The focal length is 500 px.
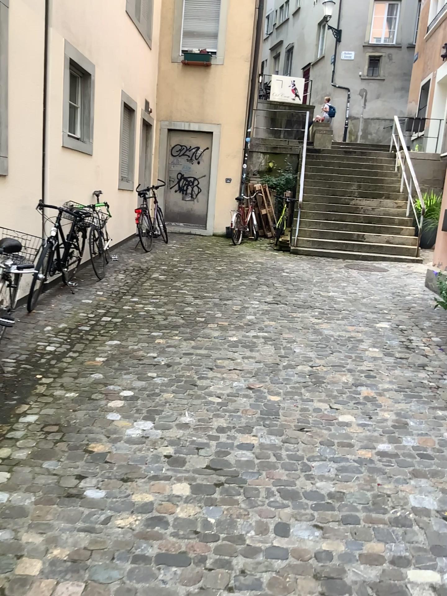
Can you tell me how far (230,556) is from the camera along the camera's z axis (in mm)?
2002

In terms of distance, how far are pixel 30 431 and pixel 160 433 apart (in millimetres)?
734

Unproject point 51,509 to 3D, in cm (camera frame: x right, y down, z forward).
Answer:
(-76, 97, 221)

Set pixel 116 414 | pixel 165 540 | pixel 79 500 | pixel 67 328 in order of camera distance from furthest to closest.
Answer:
pixel 67 328
pixel 116 414
pixel 79 500
pixel 165 540

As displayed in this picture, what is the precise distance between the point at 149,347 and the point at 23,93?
9.27 ft

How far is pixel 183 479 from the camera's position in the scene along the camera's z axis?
2.45m

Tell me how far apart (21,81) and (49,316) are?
2.28 metres

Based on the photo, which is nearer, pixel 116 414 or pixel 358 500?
pixel 358 500

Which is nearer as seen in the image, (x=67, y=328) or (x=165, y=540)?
(x=165, y=540)

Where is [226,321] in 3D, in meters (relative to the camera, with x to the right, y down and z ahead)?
(0.03, 0.30, 4.94)

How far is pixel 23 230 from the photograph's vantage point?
4820 mm

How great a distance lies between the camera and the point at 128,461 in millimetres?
2582

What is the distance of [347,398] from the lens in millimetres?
3414

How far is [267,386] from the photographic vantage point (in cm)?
353

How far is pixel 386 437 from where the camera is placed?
9.62 feet

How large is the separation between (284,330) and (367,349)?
0.80 m

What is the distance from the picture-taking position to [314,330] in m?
4.78

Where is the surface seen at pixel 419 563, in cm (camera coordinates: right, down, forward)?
(80, 110, 201)

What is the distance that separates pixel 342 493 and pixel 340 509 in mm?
123

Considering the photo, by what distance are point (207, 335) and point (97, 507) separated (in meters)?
2.39

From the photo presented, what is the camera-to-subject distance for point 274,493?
238 centimetres

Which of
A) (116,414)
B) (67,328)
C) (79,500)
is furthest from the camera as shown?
(67,328)
